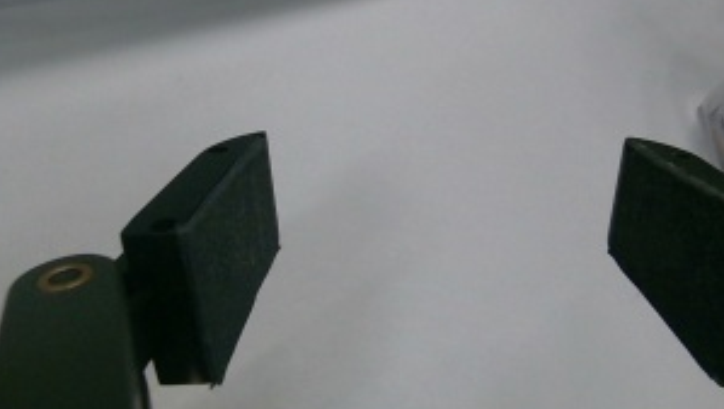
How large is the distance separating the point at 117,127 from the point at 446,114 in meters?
0.132

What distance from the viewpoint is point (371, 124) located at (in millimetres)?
219

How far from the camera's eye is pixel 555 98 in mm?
265

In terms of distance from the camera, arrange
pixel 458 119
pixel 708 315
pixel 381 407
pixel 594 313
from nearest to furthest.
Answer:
pixel 708 315 < pixel 381 407 < pixel 594 313 < pixel 458 119

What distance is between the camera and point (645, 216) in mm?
93

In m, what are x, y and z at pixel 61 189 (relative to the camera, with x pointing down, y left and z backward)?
(-0.005, 0.091, -0.169)

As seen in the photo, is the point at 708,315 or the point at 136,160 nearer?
the point at 708,315

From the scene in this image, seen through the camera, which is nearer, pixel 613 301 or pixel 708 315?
pixel 708 315

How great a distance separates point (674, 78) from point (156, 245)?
0.337 m

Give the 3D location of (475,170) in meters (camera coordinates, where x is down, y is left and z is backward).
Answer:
(-0.015, -0.049, -0.222)

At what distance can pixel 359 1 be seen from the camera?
10.16 inches

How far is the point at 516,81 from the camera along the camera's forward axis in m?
0.262

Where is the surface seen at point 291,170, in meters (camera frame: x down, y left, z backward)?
(-0.013, 0.025, -0.196)

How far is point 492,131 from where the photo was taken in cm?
23.8

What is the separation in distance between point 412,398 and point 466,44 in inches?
7.02

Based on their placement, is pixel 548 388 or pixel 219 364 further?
pixel 548 388

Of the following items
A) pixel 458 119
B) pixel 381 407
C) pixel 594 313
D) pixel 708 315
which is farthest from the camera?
pixel 458 119

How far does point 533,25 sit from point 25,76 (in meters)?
0.246

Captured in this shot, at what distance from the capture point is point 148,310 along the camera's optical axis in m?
0.078

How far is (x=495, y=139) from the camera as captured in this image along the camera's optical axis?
0.236 metres

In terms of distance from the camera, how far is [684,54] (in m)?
0.331

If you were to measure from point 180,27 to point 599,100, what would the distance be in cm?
21.1
